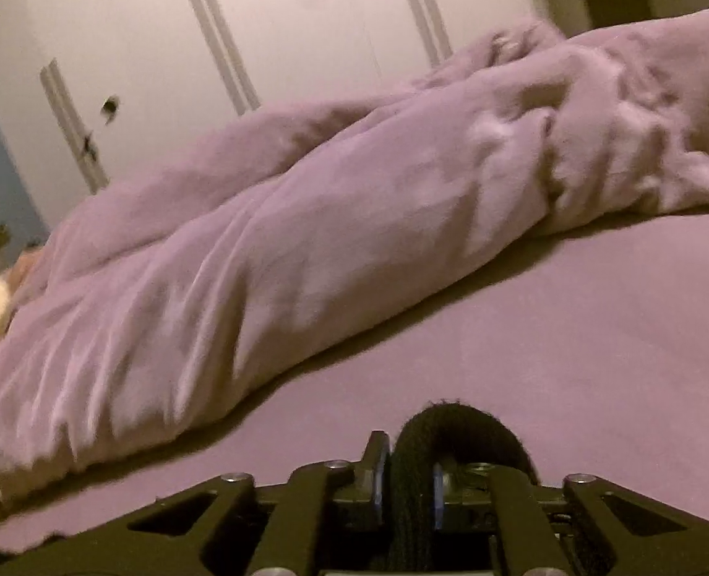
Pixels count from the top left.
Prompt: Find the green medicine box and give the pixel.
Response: I don't see the green medicine box anywhere in the frame.

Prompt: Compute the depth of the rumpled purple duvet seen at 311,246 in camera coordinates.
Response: 340 mm

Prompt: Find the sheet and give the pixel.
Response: 682,351

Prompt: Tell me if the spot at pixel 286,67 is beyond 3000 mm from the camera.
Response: No

